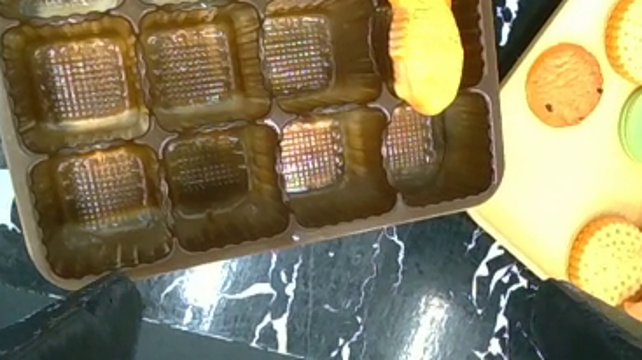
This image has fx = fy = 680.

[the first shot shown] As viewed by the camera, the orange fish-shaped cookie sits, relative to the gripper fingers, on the right.
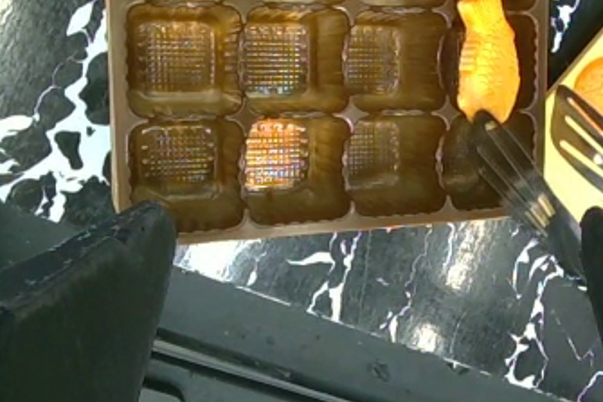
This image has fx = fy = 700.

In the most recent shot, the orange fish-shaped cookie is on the right.
